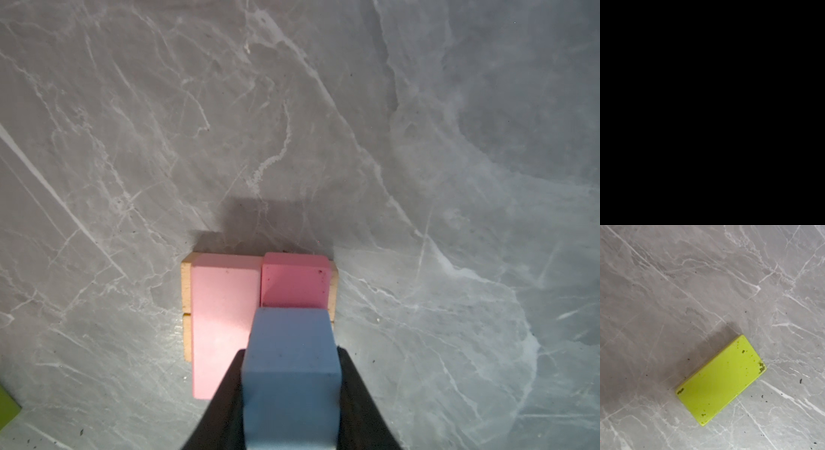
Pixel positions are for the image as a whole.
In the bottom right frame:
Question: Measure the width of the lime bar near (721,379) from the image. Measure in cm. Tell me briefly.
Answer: Roughly 3.0 cm.

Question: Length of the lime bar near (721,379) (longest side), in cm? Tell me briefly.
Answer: Approximately 6.0 cm.

